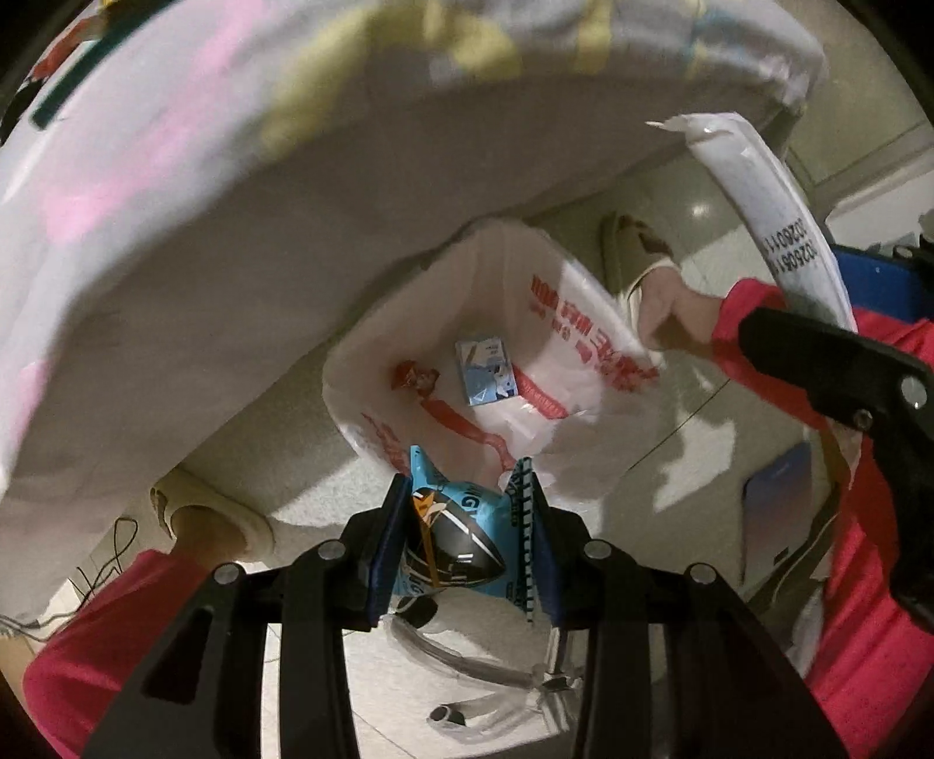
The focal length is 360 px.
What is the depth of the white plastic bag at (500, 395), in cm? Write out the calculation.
Actual size ≈ 21.9 cm
Opposite edges: (408, 282), (584, 498)
Size in pixels = √((584 − 408)² + (498 − 282)²) = 279 px
Distance from the camera = focal length × actual size / size in pixels = 360 × 21.9 / 279 = 28.3 cm
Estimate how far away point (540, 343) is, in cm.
42.7
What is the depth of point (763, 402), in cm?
52.4
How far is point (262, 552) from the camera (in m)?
0.453
